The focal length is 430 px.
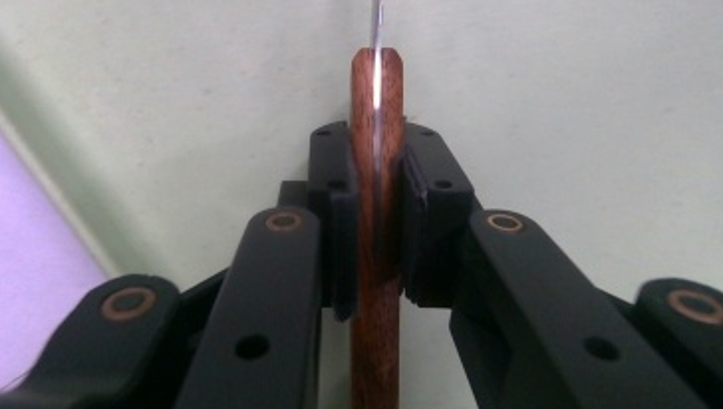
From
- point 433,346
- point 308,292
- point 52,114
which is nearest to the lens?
point 308,292

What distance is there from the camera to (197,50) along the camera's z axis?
10.1 cm

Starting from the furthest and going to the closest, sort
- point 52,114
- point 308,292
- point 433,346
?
point 433,346 → point 52,114 → point 308,292

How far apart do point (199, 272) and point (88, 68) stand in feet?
0.178

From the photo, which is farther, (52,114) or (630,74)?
(630,74)

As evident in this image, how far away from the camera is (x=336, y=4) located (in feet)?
0.354

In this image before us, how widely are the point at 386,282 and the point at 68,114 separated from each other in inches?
3.20

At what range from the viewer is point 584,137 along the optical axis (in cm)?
12.4

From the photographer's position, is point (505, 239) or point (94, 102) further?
point (94, 102)

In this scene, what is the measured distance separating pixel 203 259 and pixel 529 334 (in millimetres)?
76

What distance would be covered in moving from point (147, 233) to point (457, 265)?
71 mm

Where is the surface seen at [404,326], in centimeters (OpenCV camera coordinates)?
(1.1, 3.2, 11.4)

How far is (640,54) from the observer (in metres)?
0.127

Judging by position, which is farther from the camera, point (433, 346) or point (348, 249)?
point (433, 346)

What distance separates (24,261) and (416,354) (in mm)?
99

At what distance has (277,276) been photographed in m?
0.063

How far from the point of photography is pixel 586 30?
12.3 cm

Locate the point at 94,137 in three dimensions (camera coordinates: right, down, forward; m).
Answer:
(-0.062, -0.015, 0.097)

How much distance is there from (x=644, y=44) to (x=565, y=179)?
4.7 centimetres

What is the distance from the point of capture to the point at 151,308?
6.0 cm

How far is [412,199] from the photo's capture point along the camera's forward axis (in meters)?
0.081

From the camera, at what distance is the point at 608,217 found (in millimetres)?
127

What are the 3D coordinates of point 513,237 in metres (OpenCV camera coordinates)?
(0.026, 0.006, 0.075)
